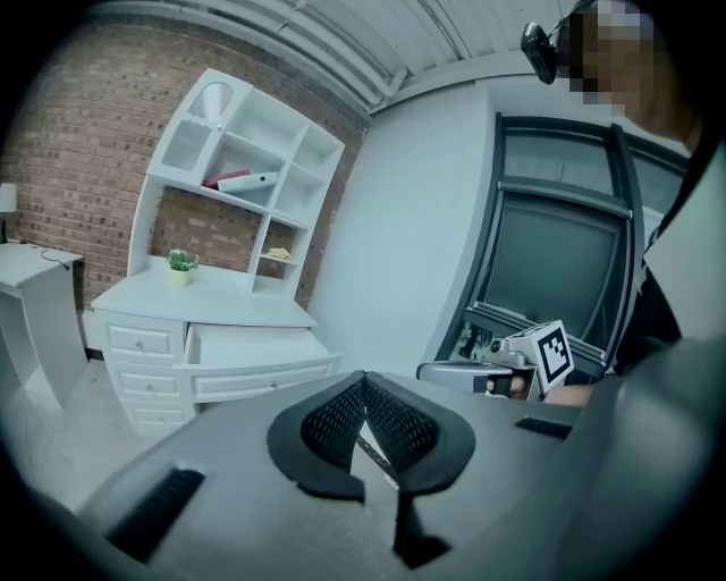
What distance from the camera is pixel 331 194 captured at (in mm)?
1397

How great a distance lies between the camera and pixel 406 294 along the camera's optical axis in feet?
2.972

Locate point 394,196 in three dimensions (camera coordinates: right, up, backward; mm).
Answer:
(206, 602, -1051)

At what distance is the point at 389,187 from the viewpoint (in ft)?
3.565

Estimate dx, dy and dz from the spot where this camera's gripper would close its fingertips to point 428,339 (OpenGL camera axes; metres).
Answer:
(0.309, -0.204, -0.677)

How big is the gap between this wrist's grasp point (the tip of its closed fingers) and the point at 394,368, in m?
0.890

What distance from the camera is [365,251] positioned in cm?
116.2

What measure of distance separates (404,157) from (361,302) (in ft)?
3.525

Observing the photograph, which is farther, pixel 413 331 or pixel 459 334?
pixel 459 334

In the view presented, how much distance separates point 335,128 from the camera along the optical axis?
117.9cm

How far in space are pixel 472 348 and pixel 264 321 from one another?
4.136 ft

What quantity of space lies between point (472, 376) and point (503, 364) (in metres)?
0.054

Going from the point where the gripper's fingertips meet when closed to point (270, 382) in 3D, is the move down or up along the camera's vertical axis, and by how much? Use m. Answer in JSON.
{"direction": "down", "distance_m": 0.275}

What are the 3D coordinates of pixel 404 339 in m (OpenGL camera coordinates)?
(0.219, -0.280, -0.877)

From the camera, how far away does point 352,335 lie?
1.145 metres

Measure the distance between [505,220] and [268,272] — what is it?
5.782 feet

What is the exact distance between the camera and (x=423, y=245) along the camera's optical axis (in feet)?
2.859

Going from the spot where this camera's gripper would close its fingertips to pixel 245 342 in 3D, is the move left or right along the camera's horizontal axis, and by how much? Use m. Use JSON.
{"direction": "left", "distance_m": 0.549}

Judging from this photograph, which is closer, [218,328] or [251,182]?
[218,328]

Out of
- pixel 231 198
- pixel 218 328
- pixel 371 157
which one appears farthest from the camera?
pixel 371 157

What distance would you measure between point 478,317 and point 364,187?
1231 mm

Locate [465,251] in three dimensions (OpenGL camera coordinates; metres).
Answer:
(0.498, 0.175, -0.752)

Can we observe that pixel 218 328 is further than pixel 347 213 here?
No

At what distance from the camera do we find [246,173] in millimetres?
735

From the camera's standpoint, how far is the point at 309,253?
1.434 metres

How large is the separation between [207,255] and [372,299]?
115.5 cm

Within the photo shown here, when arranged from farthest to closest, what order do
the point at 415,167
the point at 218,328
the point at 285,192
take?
the point at 285,192 > the point at 415,167 > the point at 218,328
